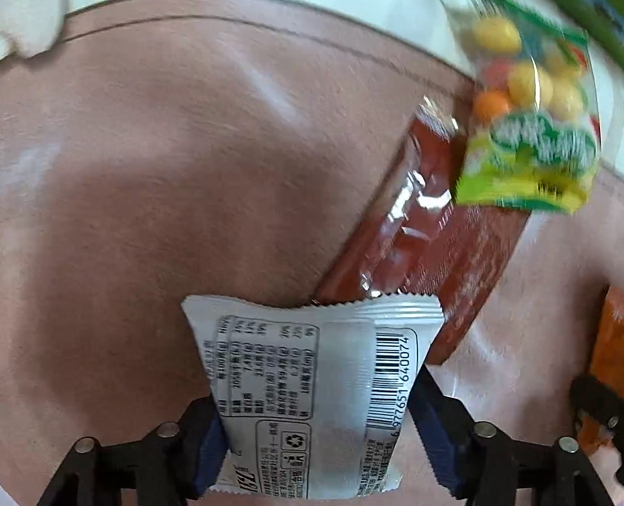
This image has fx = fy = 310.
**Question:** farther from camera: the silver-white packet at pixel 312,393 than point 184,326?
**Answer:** no

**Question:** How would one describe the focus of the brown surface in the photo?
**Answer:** Rather soft and slightly blurred

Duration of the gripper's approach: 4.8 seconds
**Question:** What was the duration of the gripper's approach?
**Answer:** The gripper's approach lasted 4.8 seconds.

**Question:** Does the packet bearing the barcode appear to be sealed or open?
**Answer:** The packet appears to be sealed.

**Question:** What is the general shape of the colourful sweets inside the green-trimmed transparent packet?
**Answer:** Round, like small balls

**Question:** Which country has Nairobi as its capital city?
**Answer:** Nairobi is the capital city of Kenya.

